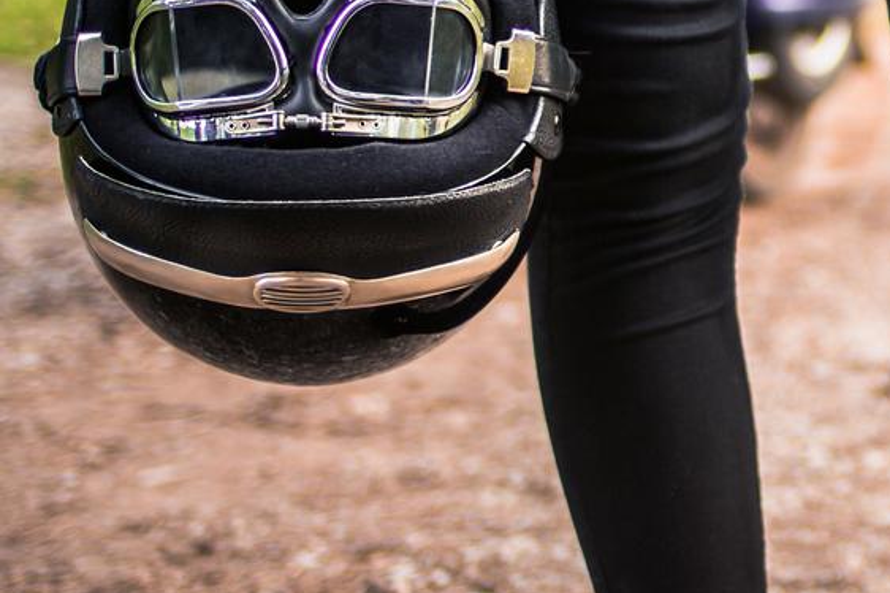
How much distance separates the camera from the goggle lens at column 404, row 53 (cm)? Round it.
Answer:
It's 124 cm away.
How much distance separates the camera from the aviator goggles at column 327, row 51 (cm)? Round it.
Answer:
It's 124 cm away.
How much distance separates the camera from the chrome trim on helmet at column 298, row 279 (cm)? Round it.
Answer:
It's 123 cm away.
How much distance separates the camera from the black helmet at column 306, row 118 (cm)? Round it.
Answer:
It's 123 cm away.
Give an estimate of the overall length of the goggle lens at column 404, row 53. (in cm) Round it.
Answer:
I'd guess 7 cm.
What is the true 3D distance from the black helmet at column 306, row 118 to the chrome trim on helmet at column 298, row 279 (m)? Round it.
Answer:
Just about 0.08 m.
